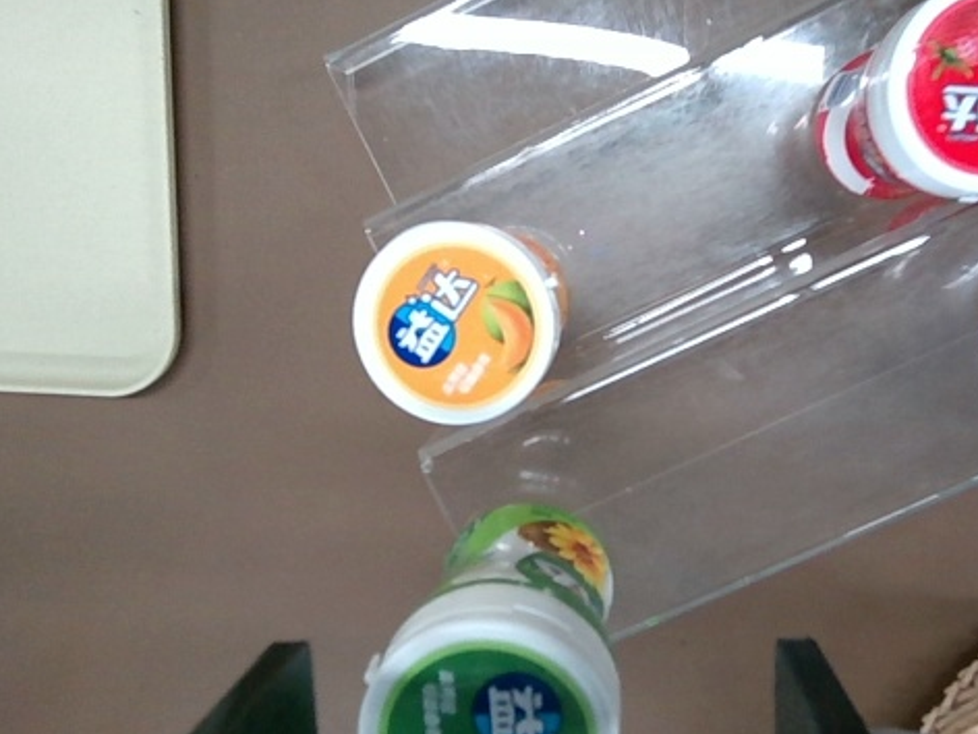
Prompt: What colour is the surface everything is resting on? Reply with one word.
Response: Brown

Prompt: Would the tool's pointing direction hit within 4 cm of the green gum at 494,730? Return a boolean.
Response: true

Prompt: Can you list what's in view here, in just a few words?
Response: Three lidded tubs, clear plastic rack, pale tray, gripper tips, woven edge

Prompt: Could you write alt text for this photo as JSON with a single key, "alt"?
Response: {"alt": "Overhead view of colourful lidded tubs around a clear plastic rack, with a pale tray to one side"}

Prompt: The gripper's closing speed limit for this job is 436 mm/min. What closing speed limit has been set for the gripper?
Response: The gripper's closing speed limit is 436 mm/min.

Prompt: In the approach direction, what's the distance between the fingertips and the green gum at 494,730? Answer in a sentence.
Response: The remaining forward travel before the fingers are even with the green gum at 494,730 is 0.5 cm.

